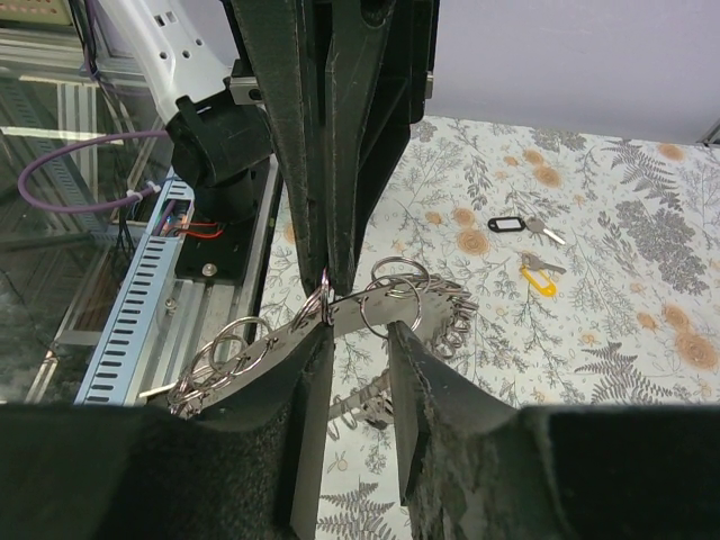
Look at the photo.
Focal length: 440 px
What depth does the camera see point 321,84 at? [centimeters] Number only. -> 12.1
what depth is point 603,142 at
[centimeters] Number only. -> 67.0
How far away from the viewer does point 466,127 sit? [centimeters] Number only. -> 65.2
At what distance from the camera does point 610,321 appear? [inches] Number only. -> 18.8
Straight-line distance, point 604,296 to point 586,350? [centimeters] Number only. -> 8.1
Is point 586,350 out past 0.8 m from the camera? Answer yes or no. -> no
